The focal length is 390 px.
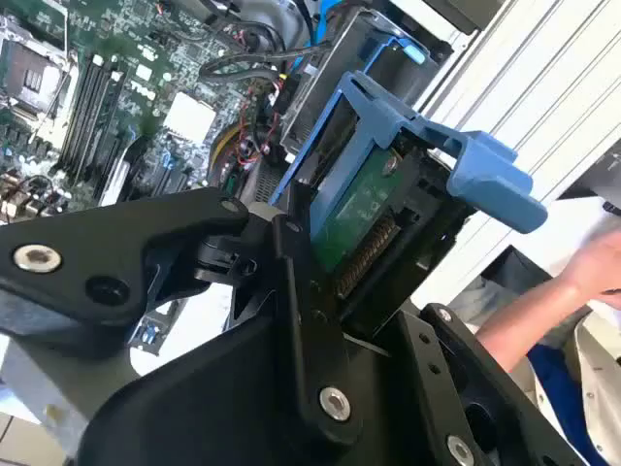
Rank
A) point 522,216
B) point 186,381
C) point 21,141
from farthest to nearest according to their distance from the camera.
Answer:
point 21,141 → point 522,216 → point 186,381

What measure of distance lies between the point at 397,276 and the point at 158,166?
410mm

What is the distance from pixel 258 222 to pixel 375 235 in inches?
1.51

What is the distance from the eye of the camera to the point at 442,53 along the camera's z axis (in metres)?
0.264

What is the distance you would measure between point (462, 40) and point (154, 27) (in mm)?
293

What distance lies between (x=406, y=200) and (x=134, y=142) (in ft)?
1.186

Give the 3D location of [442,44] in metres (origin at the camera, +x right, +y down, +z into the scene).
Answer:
(0.090, -0.126, 0.258)

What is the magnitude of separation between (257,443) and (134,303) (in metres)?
0.031

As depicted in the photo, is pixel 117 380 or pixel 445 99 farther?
pixel 445 99

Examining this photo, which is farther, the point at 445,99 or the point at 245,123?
the point at 445,99

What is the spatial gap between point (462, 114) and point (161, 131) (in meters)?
0.344

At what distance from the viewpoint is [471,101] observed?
17.11 inches

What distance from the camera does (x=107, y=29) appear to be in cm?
37.5

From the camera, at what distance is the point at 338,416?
6.4 centimetres

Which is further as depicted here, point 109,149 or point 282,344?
point 109,149

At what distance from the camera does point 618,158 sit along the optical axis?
1.536 feet

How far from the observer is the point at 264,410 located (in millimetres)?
66

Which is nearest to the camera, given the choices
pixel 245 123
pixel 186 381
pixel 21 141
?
pixel 186 381

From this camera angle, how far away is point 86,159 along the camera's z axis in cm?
43.4

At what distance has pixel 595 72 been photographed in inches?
16.34

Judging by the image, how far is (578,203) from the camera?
60.5cm

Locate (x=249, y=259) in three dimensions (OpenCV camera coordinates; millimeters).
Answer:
(-17, 8, 112)

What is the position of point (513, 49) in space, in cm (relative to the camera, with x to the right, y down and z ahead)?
(21.8, -19.4, 40.6)
